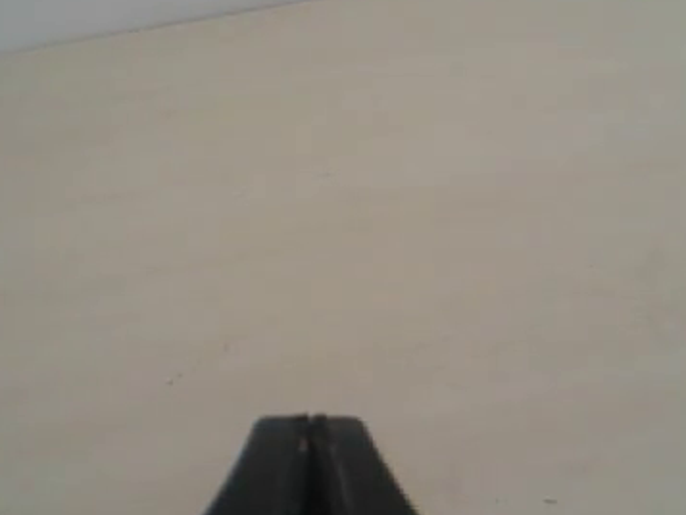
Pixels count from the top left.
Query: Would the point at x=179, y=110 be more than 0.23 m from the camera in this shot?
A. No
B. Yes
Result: B.
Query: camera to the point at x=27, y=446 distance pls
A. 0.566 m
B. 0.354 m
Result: B.
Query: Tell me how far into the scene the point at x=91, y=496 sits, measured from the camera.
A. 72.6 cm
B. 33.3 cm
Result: B.
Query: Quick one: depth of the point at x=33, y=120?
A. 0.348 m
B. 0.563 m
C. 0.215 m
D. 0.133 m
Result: B.
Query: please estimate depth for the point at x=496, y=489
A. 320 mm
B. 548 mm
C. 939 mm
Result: A.
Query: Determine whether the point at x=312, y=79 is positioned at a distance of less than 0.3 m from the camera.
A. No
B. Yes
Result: A.
